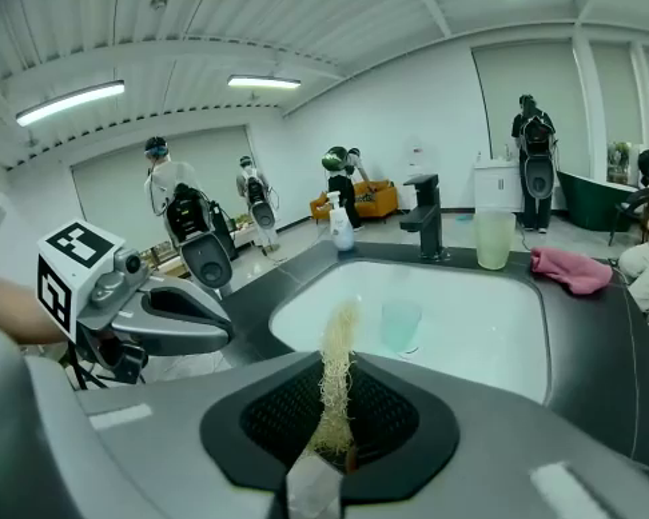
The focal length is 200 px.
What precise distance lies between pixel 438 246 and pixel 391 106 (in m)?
3.57

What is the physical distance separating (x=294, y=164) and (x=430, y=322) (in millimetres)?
4934

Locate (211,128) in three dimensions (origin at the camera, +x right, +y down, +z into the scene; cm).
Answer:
(-226.7, -255.6, 331.1)

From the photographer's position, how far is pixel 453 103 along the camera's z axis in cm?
214.6

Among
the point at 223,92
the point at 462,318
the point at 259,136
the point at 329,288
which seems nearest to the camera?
the point at 462,318

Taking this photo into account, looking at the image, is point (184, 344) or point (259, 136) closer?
point (184, 344)

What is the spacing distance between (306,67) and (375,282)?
3.50 m

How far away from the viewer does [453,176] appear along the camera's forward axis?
8.647 feet

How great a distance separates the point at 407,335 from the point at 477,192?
9.758ft

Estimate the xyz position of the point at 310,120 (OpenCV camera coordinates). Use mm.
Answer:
(-342, -3034, 3895)

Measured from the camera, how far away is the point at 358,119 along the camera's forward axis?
3.24 meters

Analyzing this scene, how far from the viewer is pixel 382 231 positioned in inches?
116.84

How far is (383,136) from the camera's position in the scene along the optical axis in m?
3.10

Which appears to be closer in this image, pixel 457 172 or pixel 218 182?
pixel 457 172

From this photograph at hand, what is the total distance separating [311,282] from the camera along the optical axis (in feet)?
1.57

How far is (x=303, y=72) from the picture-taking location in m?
2.69

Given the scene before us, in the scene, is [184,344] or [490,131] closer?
[184,344]

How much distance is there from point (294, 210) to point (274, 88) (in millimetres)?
2613

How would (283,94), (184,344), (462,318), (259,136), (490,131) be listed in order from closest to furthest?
(184,344) → (462,318) → (490,131) → (283,94) → (259,136)

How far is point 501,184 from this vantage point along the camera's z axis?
6.513ft

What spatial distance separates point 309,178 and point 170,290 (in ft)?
16.04

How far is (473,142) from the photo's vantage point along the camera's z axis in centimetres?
222.0

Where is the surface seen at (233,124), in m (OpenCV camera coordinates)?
(-1.923, -2.754, 3.527)
